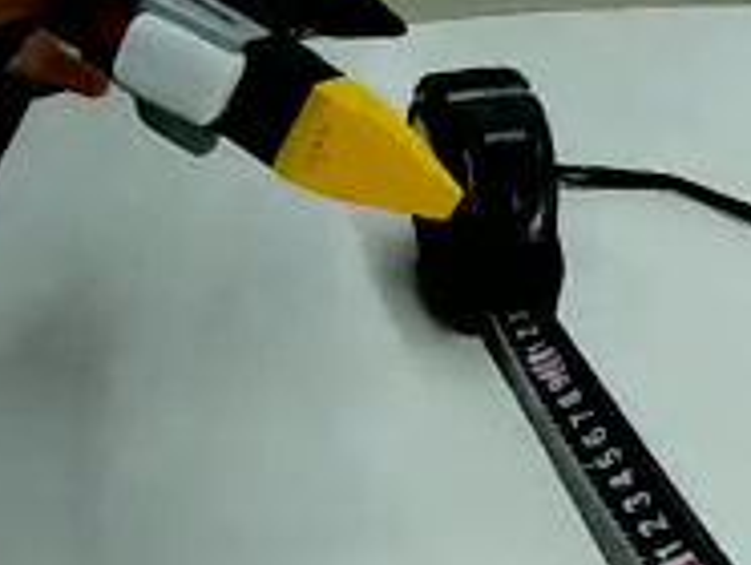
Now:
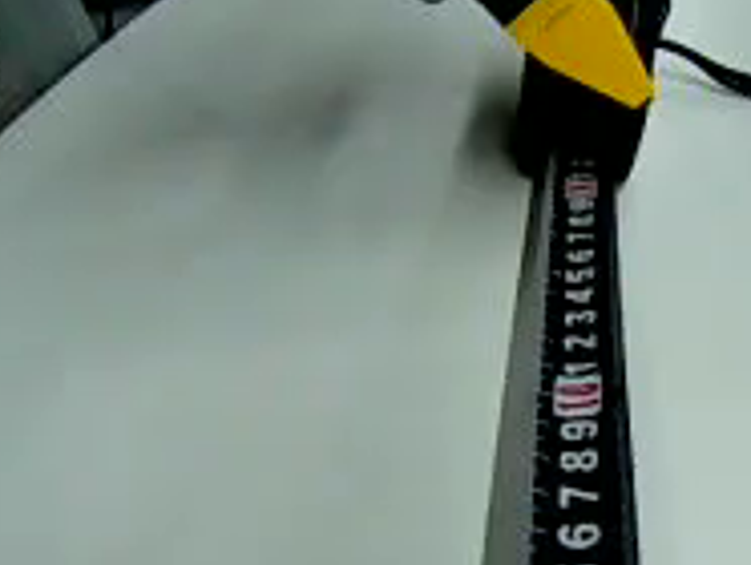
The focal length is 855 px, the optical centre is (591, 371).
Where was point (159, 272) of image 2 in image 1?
[164, 527]
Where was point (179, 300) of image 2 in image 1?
[205, 550]
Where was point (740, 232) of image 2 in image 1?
[649, 319]
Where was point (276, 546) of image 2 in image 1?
out of view
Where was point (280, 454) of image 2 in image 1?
out of view
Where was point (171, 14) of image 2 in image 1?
out of view
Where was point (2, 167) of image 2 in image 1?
out of view
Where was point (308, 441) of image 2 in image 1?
out of view
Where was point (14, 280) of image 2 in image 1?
out of view
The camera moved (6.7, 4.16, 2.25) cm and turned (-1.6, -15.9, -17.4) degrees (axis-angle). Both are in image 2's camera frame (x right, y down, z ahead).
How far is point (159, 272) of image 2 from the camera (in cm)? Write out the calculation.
Match in image 1: (164, 527)
Lens distortion: too large to triangulate
Depth by eye: about 24.6 cm
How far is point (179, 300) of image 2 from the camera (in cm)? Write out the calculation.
Match in image 1: (205, 550)
Lens distortion: too large to triangulate
Depth by eye: about 23.7 cm
